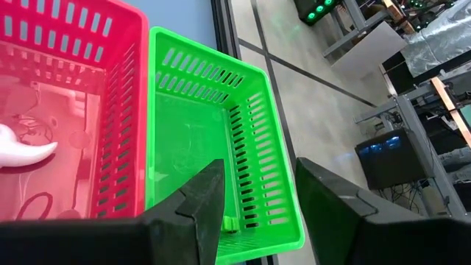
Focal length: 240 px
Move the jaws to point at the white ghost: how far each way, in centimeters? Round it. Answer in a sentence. Pointing the fingers straight at the white ghost calls for a shift of 12cm to the left and 0cm up.
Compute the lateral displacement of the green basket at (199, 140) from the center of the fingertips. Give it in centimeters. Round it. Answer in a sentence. The off-center distance of the green basket at (199, 140) from the gripper centerline is 4cm to the left.
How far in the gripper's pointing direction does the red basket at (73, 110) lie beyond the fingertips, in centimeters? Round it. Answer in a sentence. The gripper's remaining advance to be level with the red basket at (73, 110) is 6cm.
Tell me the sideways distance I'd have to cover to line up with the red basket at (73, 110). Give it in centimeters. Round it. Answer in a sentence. Laterally, the red basket at (73, 110) lies away from the gripper tips by 12cm to the left.
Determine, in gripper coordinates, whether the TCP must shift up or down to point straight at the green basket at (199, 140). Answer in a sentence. For pointing at the green basket at (199, 140), the required vertical shift in the end effector's frame is down.
